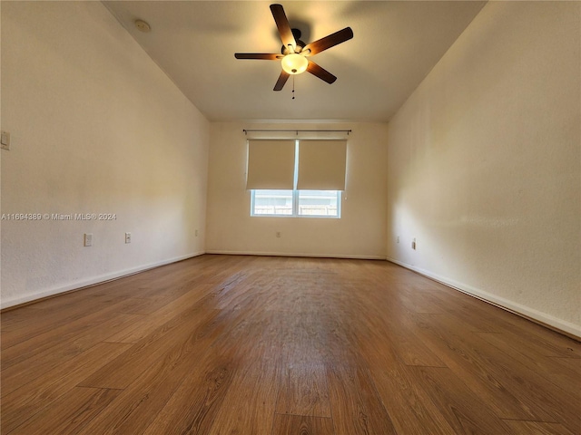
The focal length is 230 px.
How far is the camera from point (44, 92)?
1.55 m

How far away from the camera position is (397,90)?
3.16m

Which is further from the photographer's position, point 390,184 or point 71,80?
point 390,184

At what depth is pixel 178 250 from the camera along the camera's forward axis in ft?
11.1

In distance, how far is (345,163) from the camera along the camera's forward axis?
4164 millimetres

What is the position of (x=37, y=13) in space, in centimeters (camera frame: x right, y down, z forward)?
(-163, -132, 150)

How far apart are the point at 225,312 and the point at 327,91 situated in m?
3.08

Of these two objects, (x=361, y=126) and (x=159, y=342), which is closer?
(x=159, y=342)

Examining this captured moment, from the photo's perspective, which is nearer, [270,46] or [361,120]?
[270,46]

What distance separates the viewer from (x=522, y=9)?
5.09 feet

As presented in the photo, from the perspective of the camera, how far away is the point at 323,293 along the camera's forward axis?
186 centimetres

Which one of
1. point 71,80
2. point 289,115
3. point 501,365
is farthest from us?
point 289,115

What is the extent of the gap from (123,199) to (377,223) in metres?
3.70

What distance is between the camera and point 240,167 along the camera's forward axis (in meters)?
4.29

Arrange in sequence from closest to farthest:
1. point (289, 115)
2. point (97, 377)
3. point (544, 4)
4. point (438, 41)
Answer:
point (97, 377) < point (544, 4) < point (438, 41) < point (289, 115)

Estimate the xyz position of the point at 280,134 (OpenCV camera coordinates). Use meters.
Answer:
(-0.19, -1.51, 4.22)

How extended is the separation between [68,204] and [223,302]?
139cm

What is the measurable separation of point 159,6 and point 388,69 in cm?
240

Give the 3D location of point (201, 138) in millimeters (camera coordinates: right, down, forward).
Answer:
(-1540, -1368, 3992)

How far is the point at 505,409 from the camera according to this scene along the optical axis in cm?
67

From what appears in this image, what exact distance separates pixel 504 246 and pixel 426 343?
1.14 m

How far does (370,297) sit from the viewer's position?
1.76m

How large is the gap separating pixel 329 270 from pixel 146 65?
10.3 feet
